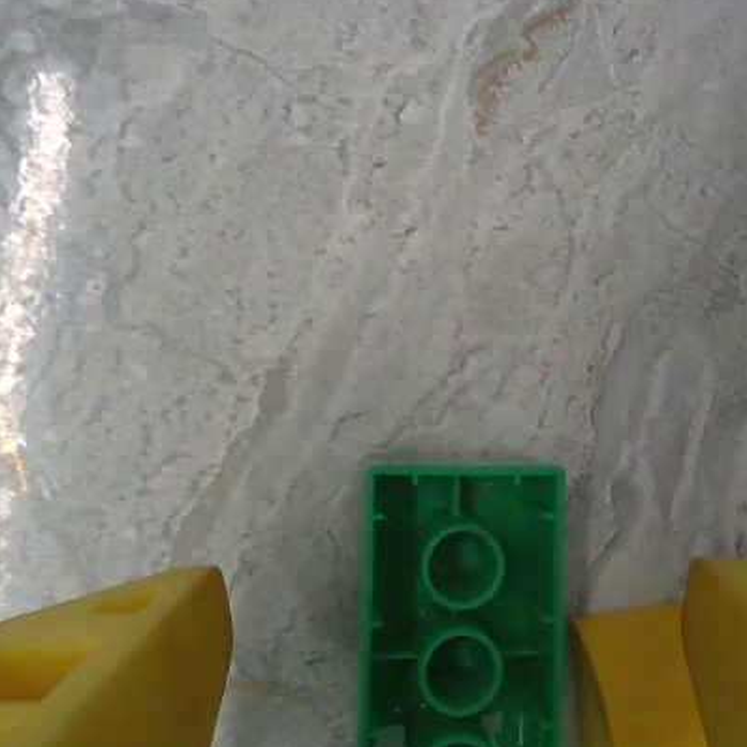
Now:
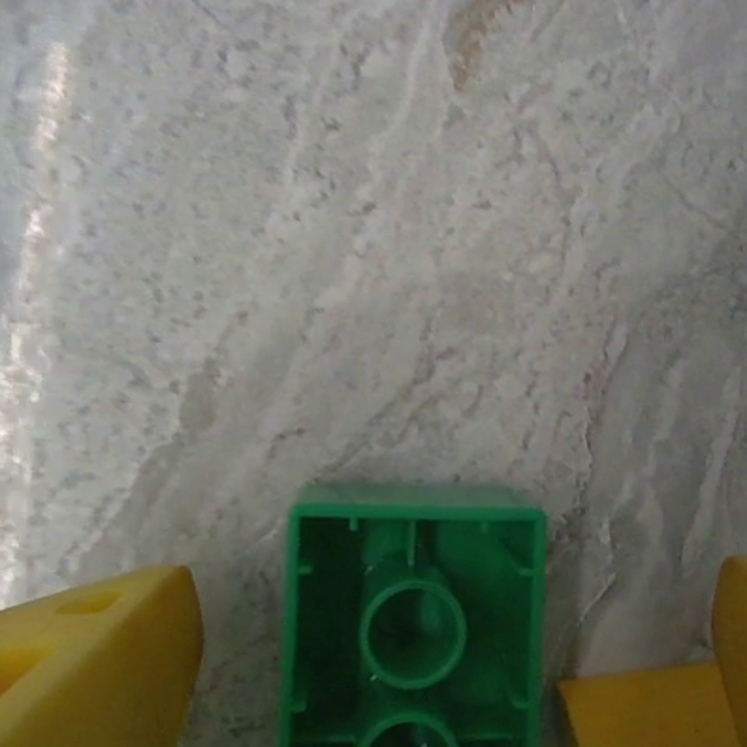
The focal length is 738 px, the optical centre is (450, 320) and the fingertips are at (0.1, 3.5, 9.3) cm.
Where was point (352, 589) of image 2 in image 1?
[406, 540]
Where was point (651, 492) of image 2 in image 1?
[644, 460]
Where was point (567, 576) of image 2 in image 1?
[577, 530]
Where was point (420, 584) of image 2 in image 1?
[467, 527]
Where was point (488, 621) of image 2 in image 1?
[516, 564]
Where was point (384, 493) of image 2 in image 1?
[434, 460]
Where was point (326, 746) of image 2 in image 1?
[392, 661]
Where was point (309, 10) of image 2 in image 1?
[357, 69]
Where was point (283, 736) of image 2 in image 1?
[364, 649]
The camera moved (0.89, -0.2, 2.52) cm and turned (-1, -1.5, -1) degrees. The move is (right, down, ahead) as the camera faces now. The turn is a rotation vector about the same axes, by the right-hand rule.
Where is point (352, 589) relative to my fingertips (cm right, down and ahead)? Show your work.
In image 1: (406, 540)
Lens distortion: small
Without the rotation = (406, 540) rotated by (1, 1.5, 1) degrees = (422, 525)
Parallax in x = 422 − 352 = 70 px
Pixels from centre = 422 − 450 = -28 px
Depth = (focal length × move right − pixels from centre × move ahead) ÷ parallax = (738 × 0.89 − (-28) × 2.52) ÷ 70 = (656.82 − (-70.56)) ÷ 70 = 727.38 ÷ 70 = 10.4 cm
Right of the camera = (x − centre x) × depth ÷ focal length = (352 − 450) × 10.4 ÷ 738 = -1.4 cm
Down from the camera = (y − centre y) × depth ÷ focal length = (589 − 320) × 10.4 ÷ 738 = 3.8 cm
From the fingertips = (right, down, depth) − fingertips = (-1.4, 3.8, 10.4) − (0.1, 3.5, 9.3) = (-1.5, 0.3, 1.1) cm
Would closing now pinch that exact spot? maybe
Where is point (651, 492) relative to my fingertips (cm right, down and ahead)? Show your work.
In image 1: (644, 460)
Lens distortion: small
Without the rotation = (644, 460) rotated by (1, 1.5, 1) degrees = (662, 451)
Parallax in y = 451 − 492 = -41 px
Pixels from centre = 451 − 320 = 131 px
Depth = (focal length × move down − pixels from centre × move ahead) ÷ parallax = (738 × (-0.2) − 131 × 2.52) ÷ (-41) = (-147.6 − 330.12) ÷ (-41) = -477.72 ÷ (-41) = 11.7 cm
Right of the camera = (x − centre x) × depth ÷ focal length = (651 − 450) × 11.7 ÷ 738 = 3.2 cm
Down from the camera = (y − centre y) × depth ÷ focal length = (492 − 320) × 11.7 ÷ 738 = 2.7 cm
From the fingertips = (right, down, depth) − fingertips = (3.2, 2.7, 11.7) − (0.1, 3.5, 9.3) = (3.1, -0.8, 2.4) cm
Would closing now pinch that exact spot? no
